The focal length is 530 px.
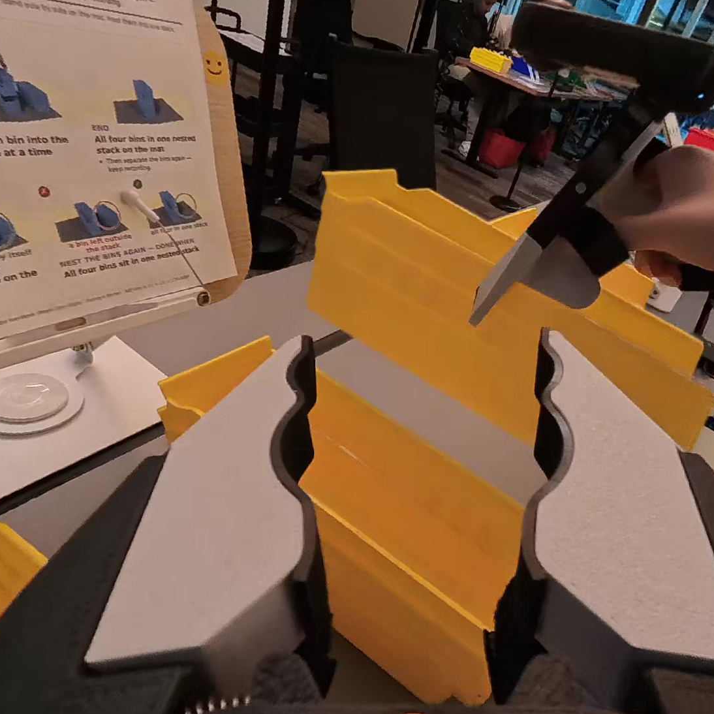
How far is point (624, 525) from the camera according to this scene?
0.233 ft

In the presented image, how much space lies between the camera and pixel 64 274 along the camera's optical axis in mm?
392

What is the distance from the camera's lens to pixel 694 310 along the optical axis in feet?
4.082

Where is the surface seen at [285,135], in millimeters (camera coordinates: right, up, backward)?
(-292, 1036, -2628)

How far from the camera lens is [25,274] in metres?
0.375

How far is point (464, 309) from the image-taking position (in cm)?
34.1

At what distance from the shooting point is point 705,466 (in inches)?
3.17

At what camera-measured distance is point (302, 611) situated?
73mm

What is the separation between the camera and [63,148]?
0.380 m

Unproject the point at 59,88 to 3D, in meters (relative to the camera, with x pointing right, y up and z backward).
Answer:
(-0.179, 0.166, -0.371)

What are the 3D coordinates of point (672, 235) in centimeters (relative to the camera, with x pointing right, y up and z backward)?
(17.2, 6.4, -26.3)

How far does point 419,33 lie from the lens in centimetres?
316.9
